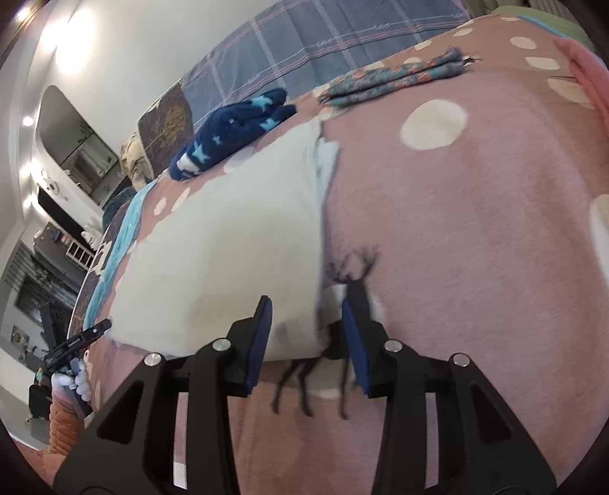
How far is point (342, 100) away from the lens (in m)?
0.271

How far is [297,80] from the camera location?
0.777m

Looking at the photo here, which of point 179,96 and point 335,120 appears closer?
point 335,120

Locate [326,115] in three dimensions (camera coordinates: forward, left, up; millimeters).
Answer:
(304, -31, 182)

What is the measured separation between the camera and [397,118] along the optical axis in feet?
0.658

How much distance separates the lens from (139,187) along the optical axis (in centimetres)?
119.6

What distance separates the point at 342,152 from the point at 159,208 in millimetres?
749

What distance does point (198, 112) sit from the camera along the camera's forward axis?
1.002 metres

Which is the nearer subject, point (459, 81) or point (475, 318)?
point (475, 318)

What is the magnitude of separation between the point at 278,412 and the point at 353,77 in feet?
1.279

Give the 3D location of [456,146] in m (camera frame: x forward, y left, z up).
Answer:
(0.139, -0.114, 0.072)

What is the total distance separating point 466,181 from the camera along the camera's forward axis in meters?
0.123

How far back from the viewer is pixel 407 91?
21.5 centimetres

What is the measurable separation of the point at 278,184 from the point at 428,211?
158 mm

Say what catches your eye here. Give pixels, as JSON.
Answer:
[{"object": "garment", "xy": [228, 259]}]

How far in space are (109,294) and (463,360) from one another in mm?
831

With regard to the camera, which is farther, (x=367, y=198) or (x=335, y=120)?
(x=335, y=120)

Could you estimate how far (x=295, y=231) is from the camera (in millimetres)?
188
